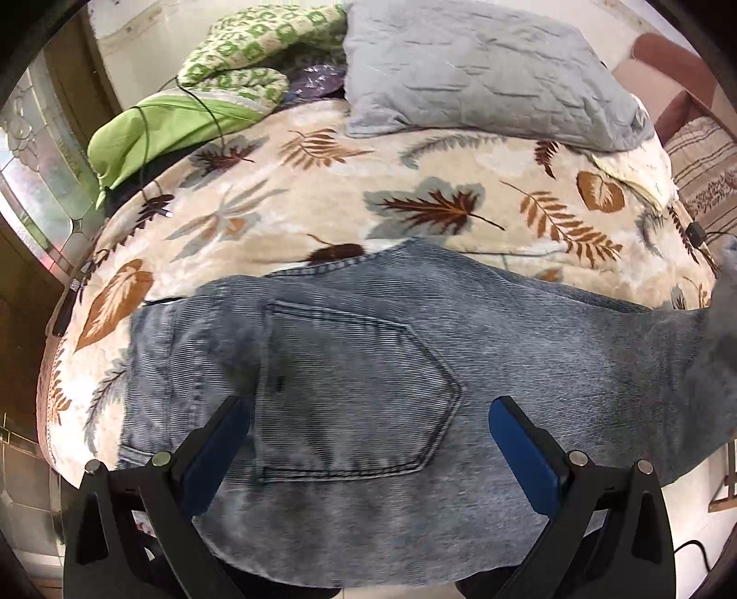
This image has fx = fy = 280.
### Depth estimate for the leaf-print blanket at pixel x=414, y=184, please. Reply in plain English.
Depth: 12.5 inches.

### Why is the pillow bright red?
The pillow is actually grey, not red.

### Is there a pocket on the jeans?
Yes, there is.

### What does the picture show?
A gripper with two blue-padded jaws is over grey denim jeans laid on a bed with a leaf-print cover, with a grey pillow and green fabric behind.

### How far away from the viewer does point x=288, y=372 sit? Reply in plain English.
About 6.4 inches.

